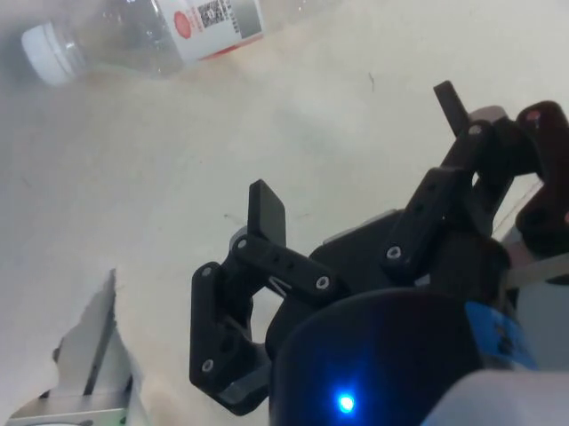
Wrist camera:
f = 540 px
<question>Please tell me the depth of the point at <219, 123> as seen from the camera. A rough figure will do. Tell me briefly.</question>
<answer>The point at <219, 123> sits about 39 centimeters away.</answer>
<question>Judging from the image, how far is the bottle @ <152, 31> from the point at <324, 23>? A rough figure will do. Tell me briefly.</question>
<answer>Best guess: 14 centimeters.</answer>
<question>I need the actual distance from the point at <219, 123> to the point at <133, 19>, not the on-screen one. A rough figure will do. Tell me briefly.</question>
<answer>About 13 centimeters apart.</answer>
